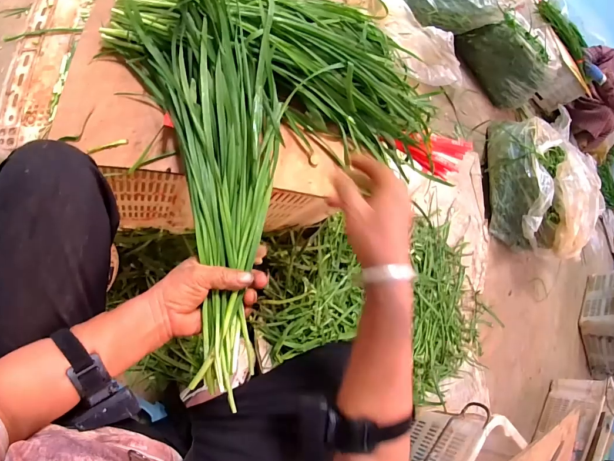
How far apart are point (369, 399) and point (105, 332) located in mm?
252

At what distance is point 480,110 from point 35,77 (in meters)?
1.594

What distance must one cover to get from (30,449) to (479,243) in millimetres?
1331

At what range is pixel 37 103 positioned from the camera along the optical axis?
358mm

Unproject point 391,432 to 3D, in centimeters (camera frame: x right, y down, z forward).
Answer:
(8.8, 17.9, 29.1)

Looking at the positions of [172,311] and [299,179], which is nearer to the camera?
[172,311]

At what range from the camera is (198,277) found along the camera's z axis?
1.092ft

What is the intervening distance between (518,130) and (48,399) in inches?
58.74

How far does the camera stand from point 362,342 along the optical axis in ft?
1.065

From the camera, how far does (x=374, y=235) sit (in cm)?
32.1

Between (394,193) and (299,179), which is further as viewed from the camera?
(299,179)

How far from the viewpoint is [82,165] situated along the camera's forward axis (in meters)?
0.300

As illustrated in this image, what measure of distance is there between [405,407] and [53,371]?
1.067ft

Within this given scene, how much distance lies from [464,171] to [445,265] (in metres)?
0.390

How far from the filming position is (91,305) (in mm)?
320

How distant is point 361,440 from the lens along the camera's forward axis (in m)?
0.289

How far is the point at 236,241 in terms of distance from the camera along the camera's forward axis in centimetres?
37.8

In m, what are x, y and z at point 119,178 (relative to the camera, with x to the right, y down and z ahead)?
(-0.388, -0.120, 0.685)

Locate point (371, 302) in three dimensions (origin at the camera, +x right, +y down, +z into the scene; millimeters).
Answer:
(60, 64, 323)

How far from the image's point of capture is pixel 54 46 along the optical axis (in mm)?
377
